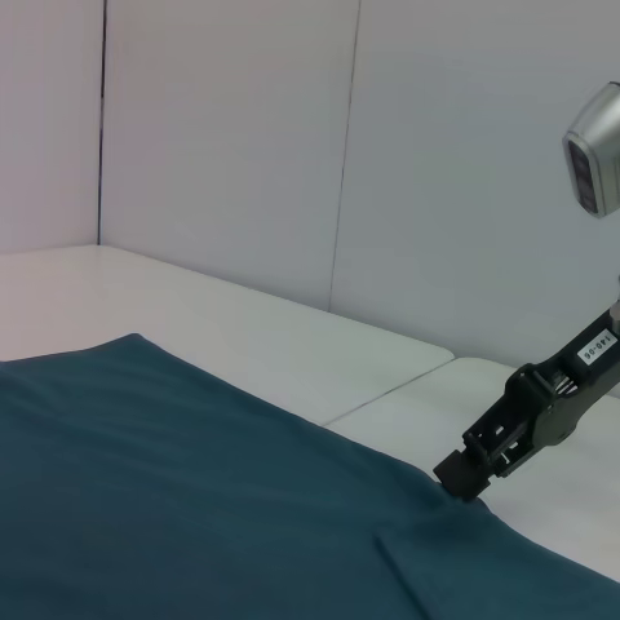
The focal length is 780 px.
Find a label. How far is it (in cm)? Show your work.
Position in the image: (603, 341)
Opposite edges: (583, 359), (611, 334)
Apparent size = √((611 - 583)² + (359 - 334)²) = 38 px
True size ≈ 2.2 cm
Depth = focal length × true size / apparent size = 780 × 2.2 / 38 = 45.2 cm
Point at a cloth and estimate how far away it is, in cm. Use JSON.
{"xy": [164, 494], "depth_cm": 50.6}
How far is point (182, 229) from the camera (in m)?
1.06
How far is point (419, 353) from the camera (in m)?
0.87
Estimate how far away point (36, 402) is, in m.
0.60
